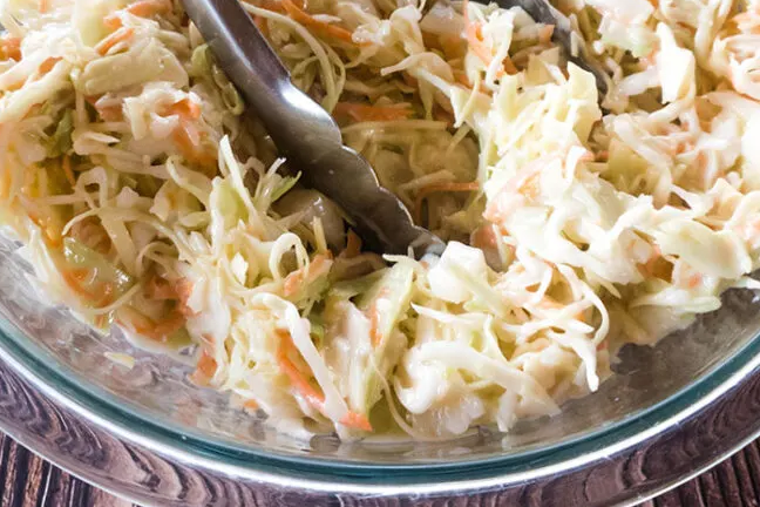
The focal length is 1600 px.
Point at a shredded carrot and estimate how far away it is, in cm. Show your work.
Position in the image: (310, 19)
Edges: (273, 1), (352, 40)
Span in pixels = sqrt((352 - 273)^2 + (40 - 1)^2) = 88 px
True span ≈ 2.7 cm
Distance from the camera = focal length * true span / span in pixels = 1600 * 2.7 / 88 = 49.1 cm
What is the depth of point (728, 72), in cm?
49.0
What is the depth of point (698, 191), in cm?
47.3
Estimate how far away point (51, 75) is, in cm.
45.4
